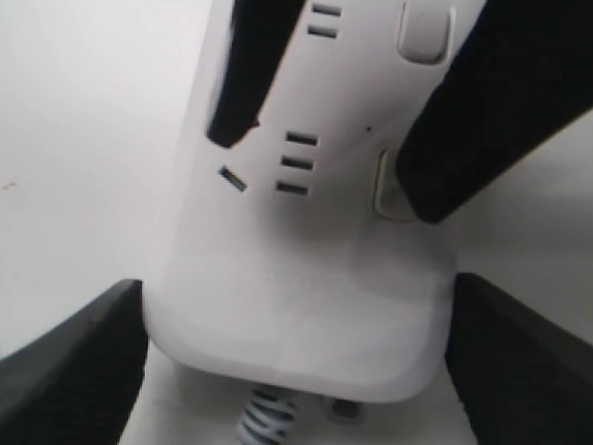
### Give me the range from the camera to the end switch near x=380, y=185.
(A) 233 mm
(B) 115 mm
(B)

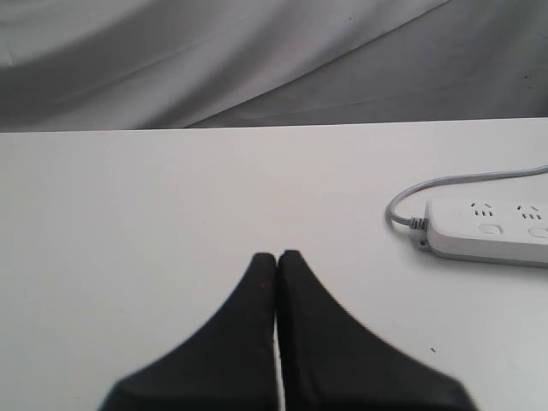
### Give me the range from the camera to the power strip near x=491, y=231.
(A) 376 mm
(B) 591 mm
(A)

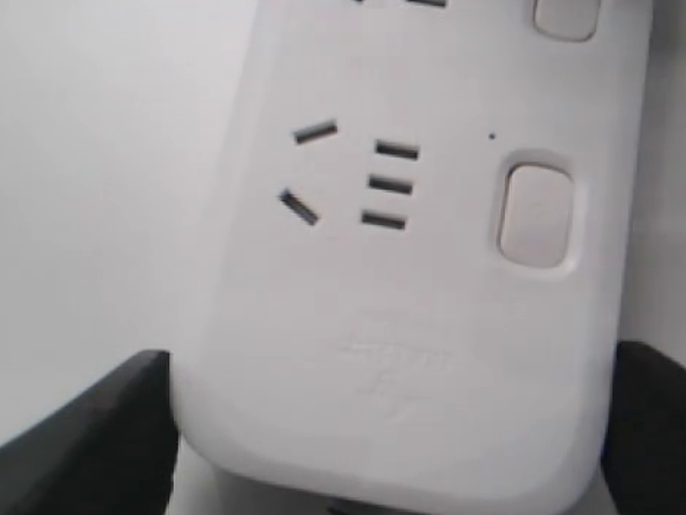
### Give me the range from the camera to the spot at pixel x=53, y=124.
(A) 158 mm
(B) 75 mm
(A)

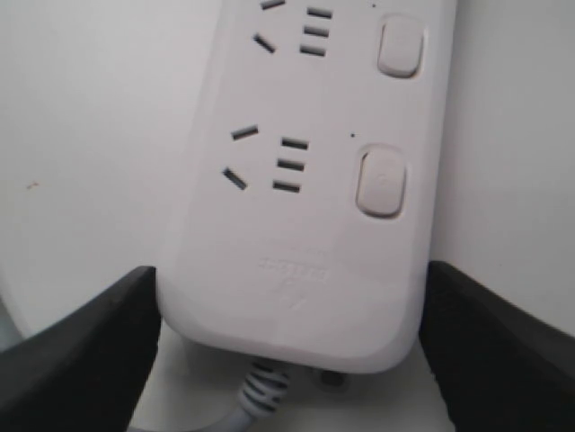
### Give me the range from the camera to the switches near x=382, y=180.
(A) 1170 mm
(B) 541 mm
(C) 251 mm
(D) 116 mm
(D)

